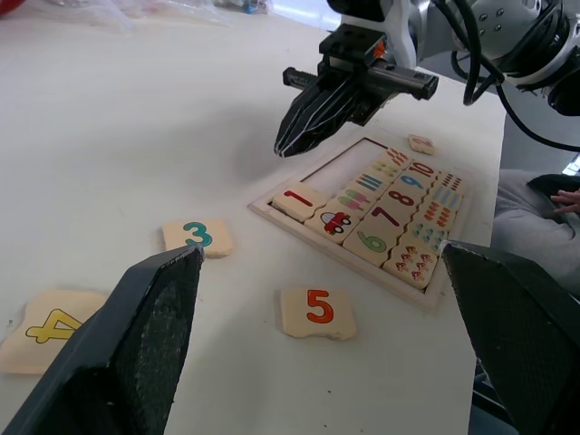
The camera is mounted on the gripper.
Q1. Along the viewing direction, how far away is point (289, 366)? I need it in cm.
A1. about 15.4 cm

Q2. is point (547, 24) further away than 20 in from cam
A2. no

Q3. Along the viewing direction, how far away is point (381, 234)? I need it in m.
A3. about 0.240 m

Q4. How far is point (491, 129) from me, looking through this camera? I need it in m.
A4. about 0.525 m

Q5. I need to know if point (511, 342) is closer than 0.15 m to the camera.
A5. yes

